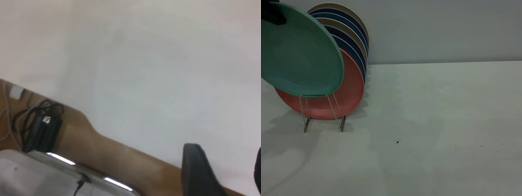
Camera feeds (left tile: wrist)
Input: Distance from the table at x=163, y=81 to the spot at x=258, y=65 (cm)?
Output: 16.6
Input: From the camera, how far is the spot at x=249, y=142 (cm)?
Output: 41.2
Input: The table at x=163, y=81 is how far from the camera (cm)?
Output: 44.9
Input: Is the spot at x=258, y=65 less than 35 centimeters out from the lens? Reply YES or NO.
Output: NO
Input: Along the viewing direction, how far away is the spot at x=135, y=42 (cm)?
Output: 47.0
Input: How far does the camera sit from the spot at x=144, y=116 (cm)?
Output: 43.8
